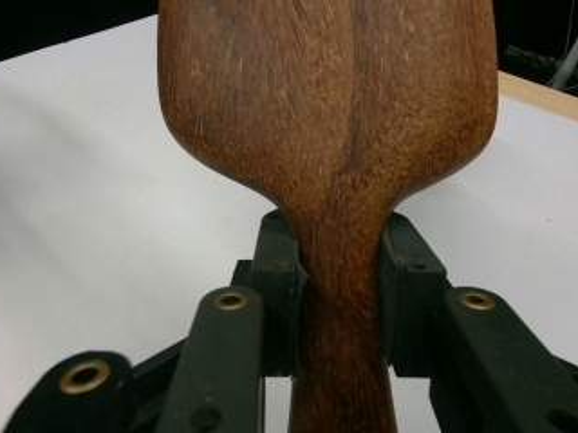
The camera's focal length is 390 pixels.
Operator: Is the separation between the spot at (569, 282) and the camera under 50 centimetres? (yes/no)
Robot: Yes.
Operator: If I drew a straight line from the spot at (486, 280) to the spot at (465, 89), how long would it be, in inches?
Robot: 7 inches.
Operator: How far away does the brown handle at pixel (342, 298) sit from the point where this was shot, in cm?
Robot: 8 centimetres.
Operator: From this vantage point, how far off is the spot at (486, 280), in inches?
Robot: 9 inches.
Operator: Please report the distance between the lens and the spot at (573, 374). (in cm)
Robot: 6 centimetres.
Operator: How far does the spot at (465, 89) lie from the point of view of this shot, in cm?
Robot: 8 centimetres.
